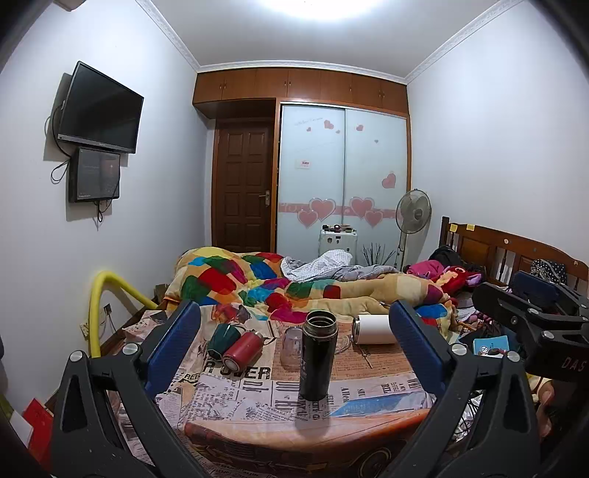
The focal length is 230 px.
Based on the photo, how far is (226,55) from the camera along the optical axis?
5.964ft

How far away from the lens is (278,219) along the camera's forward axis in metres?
2.447

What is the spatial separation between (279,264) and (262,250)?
5.915 ft

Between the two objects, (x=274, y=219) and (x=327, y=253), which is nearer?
(x=327, y=253)

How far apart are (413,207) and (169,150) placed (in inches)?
93.80

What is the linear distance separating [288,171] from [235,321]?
6.265ft

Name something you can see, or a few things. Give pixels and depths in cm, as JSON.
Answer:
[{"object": "red cup", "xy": [241, 349], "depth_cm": 47.7}, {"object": "green cup", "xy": [223, 335], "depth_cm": 50.7}, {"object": "black flask", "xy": [318, 356], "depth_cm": 35.2}, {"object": "white cup", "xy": [374, 329], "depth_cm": 53.2}]

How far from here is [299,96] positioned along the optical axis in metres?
2.146

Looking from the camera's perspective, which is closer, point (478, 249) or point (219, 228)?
point (478, 249)

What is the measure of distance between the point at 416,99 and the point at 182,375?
9.608 ft

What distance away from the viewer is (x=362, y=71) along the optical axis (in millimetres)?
2049

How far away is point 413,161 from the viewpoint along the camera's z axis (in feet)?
7.348

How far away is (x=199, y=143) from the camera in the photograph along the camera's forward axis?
2562 mm

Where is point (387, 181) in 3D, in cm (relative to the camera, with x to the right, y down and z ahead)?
(104.3, -63.3, 235.3)

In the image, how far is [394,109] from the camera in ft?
7.122

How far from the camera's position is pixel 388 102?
215.3 cm

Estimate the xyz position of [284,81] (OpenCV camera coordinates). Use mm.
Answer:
(-122, -1748, 2104)
